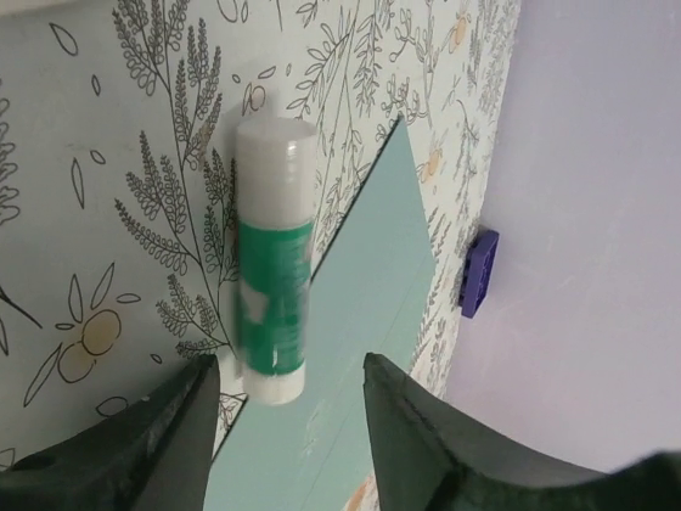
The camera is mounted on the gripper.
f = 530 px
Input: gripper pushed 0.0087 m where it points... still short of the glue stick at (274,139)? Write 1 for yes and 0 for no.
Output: 1
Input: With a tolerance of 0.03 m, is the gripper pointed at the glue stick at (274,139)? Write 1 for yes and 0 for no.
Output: 0
